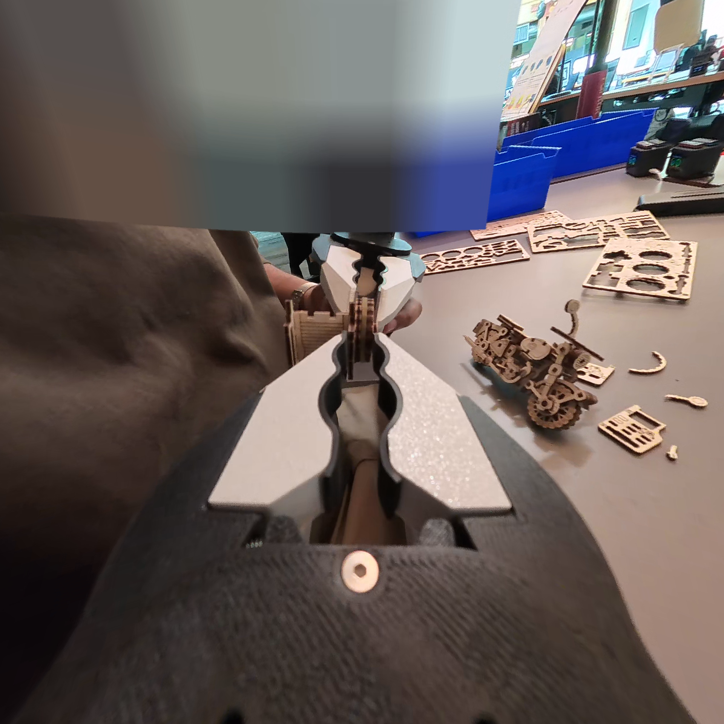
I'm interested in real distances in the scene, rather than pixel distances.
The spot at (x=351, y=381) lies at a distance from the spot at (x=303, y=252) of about 1.12 m.
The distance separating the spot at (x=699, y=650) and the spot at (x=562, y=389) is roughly 0.14 m.
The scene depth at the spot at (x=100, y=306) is 0.14 m.
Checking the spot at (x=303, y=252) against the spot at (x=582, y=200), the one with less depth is the spot at (x=582, y=200).
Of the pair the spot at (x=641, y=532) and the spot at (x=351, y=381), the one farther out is the spot at (x=351, y=381).
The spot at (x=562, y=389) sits 0.22 m from the camera.
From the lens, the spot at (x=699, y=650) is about 0.13 m away.
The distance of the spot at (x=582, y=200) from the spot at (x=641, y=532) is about 0.70 m.
